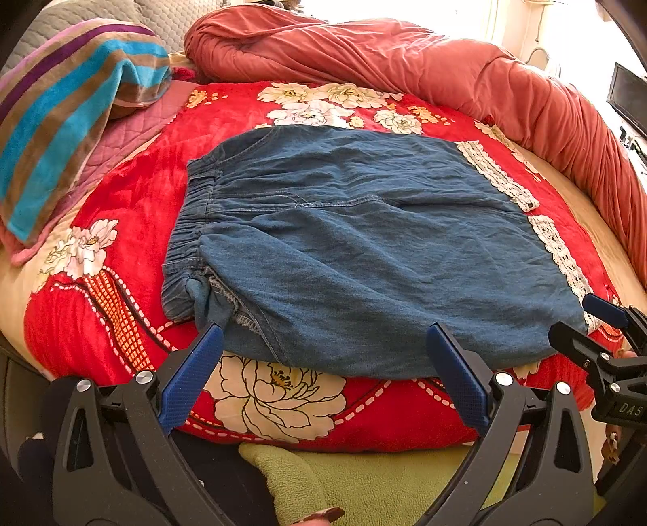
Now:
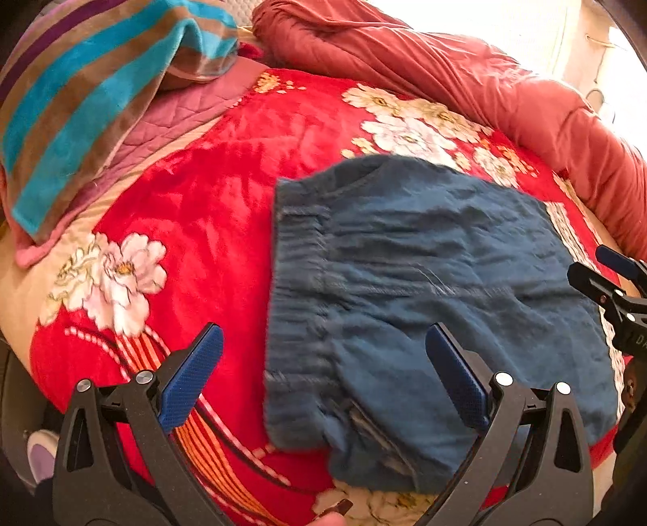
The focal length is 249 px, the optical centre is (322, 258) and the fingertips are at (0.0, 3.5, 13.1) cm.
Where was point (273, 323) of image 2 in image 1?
[173, 237]
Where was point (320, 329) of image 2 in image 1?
[198, 233]
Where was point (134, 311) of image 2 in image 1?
[97, 261]
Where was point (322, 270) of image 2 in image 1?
[207, 204]
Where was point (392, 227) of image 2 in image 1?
[264, 171]
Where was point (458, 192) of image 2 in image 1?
[336, 141]
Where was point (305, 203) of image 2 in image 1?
[204, 170]
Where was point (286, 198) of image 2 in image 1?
[191, 171]
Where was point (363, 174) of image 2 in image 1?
[249, 144]
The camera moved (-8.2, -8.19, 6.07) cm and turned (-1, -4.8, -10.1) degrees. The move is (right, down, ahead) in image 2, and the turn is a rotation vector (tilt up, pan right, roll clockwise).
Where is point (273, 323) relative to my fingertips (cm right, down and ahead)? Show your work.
Match in image 1: (173, 237)
Lens distortion: too large to triangulate
Depth ≈ 14.2 cm
Right of the camera = (x - centre x) × depth / focal length = (273 - 322) × 14.2 / 249 = -2.8 cm
Down from the camera = (y - centre y) × depth / focal length = (323 - 258) × 14.2 / 249 = 3.7 cm
From the fingertips = (right, down, depth) - fingertips = (-2.8, 3.7, 14.2) - (0.0, 3.5, 13.1) = (-2.8, 0.2, 1.1) cm
Between the fingers? maybe
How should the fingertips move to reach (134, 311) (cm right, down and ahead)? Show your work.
Match in image 1: (97, 261)
Lens distortion: too large to triangulate
Depth ≈ 14.4 cm
Right of the camera ≈ -14.1 cm
Down from the camera ≈ 3.9 cm
From the fingertips = (right, down, depth) - fingertips = (-14.1, 3.9, 14.4) - (0.0, 3.5, 13.1) = (-14.1, 0.4, 1.3) cm
Between the fingers? no
